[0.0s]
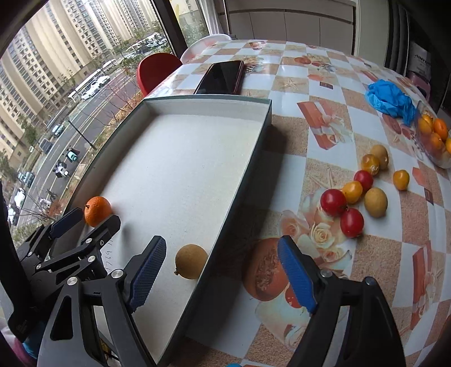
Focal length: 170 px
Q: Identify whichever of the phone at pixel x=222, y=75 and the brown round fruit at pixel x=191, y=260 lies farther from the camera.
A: phone
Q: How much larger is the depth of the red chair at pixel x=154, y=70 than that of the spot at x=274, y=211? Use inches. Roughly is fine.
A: 22
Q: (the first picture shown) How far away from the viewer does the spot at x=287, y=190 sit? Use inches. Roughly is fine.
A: 6
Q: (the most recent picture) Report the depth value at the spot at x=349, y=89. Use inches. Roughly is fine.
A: 8
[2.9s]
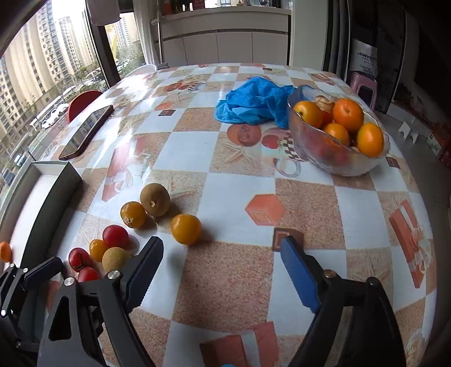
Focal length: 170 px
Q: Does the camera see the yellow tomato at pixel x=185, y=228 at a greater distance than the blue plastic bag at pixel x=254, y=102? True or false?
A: false
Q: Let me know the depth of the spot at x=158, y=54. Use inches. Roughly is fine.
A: 43
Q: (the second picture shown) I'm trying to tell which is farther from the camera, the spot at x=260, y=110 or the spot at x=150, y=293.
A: spot at x=260, y=110
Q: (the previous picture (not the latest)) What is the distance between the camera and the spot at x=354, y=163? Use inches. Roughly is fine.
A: 6
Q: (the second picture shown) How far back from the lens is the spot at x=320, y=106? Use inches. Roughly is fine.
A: 7
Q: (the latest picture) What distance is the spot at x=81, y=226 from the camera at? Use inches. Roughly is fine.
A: 6
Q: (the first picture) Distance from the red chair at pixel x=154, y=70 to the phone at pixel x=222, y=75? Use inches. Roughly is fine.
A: 28
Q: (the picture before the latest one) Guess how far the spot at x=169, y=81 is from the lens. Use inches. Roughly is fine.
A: 13
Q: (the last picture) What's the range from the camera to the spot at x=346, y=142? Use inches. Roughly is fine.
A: 5
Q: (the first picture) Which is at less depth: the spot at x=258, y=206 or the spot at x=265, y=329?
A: spot at x=265, y=329
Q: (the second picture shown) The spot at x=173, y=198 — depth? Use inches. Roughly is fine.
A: 6
